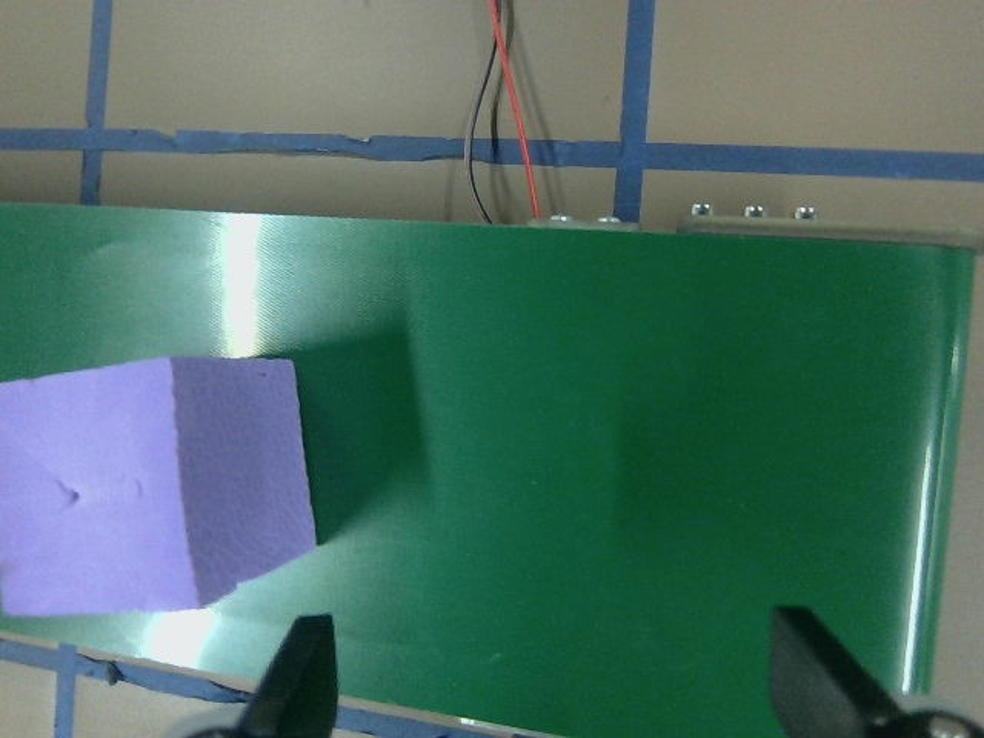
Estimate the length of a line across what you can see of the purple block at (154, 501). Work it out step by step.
Real span ~ 6.3 cm
Opposite edges: (148, 361), (159, 609)
Apparent span = sqrt((159 - 148)**2 + (609 - 361)**2) = 248 px
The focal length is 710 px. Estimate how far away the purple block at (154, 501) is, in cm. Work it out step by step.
Distance = focal length * real span / apparent span = 710 * 6.3 / 248 = 18.0 cm
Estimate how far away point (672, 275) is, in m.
0.202
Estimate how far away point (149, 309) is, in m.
0.236
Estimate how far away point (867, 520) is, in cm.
19.5
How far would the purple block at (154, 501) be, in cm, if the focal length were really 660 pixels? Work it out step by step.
Distance = focal length * real span / apparent span = 660 * 6.3 / 248 = 16.8 cm
